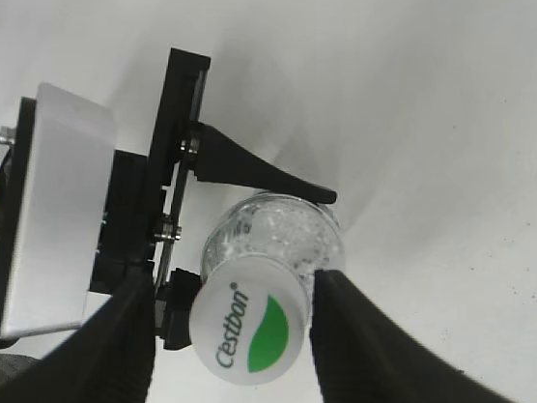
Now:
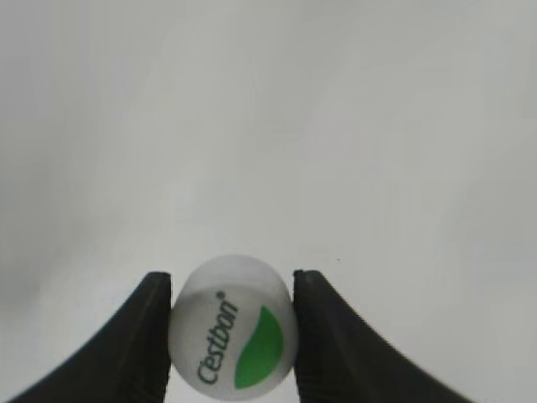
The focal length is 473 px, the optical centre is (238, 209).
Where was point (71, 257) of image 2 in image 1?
[462, 218]
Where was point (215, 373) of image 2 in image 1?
moved
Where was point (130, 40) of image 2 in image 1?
out of view
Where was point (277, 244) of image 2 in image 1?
out of view
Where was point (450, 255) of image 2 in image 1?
out of view
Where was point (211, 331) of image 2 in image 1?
moved
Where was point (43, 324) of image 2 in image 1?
[404, 285]
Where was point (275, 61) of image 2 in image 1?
out of view
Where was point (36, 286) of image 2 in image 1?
[408, 240]
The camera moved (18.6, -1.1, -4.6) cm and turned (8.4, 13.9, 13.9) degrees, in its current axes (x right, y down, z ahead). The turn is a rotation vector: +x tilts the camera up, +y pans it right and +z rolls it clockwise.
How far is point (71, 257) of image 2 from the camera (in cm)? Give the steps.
In image 1: (462, 218)
Lens distortion: small
Corrected for the turn = (462, 218) rotated by (-8.4, -13.9, -13.9) degrees = (339, 247)
Shift in x = 339 − 71 = 268 px
Pixels from centre = 339 − 238 = 101 px
Depth = (focal length × move right − pixels from centre × move ahead) ÷ shift = (473 × 18.6 − 101 × (-4.6)) ÷ 268 = (8797.8 − (-464.6)) ÷ 268 = 9262.4 ÷ 268 = 34.6 cm
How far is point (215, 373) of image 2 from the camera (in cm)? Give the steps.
In image 1: it moved, so can't triangulate
Depth by eye ≈ 11.2 cm
